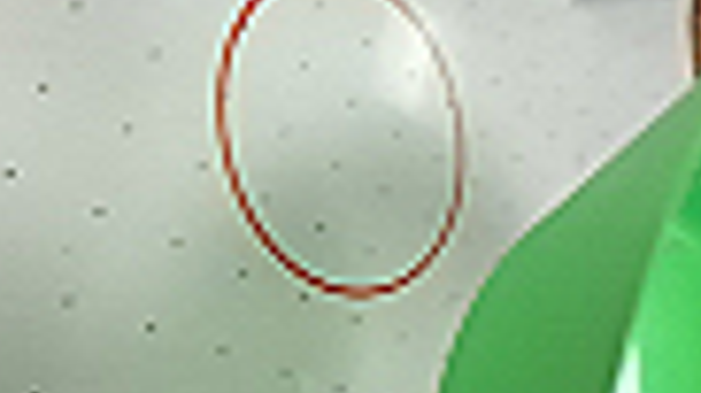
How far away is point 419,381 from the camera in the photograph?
0.903 ft

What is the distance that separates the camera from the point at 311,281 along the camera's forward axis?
0.244 meters

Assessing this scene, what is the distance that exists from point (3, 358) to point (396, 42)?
18.5cm

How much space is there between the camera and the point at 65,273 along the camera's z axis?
0.185m

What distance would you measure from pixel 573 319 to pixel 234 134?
0.162 m

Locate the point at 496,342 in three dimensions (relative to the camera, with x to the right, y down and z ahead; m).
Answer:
(0.021, 0.022, 0.102)

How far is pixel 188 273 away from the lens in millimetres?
211

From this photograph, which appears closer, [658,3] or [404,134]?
[404,134]

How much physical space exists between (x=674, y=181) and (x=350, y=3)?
20.8cm

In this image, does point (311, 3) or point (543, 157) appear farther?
point (543, 157)

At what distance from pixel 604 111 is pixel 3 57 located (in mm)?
311

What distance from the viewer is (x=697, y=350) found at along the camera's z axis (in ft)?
0.552

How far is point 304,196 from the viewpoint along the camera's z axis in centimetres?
24.5

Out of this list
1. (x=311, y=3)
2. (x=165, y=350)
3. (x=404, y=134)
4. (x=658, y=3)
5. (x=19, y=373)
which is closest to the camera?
(x=19, y=373)

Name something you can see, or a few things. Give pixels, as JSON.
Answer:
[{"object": "thin red ring", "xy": [342, 127]}]

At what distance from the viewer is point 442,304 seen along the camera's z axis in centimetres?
29.4

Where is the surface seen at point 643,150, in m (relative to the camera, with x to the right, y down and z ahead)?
(0.040, -0.006, 0.097)

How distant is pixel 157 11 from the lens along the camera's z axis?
0.214 meters
